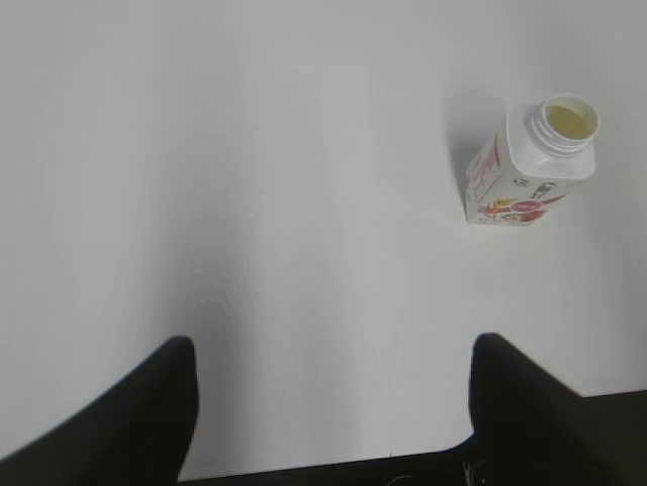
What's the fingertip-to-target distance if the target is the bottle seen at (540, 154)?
255 millimeters
